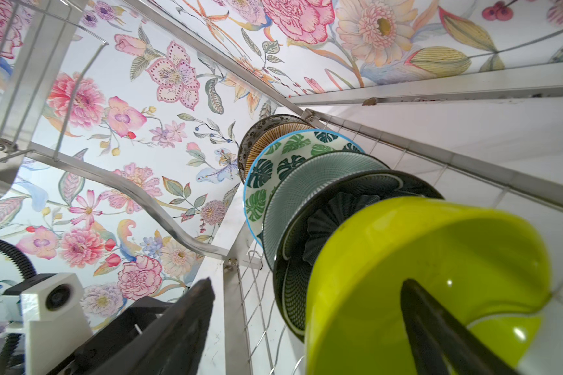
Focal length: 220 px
In the wrist cam, what up/down offset separates the end effector's pointing axis from the leaf-print bowl near (297,146)? -> According to the wrist camera, the leaf-print bowl near (297,146) sits relative to the claw's center line at 1.8 cm up.
Advance the TCP 21 cm along its approach direction: would it remain short of the leaf-print bowl near (297,146)? Reply YES or NO. -> NO
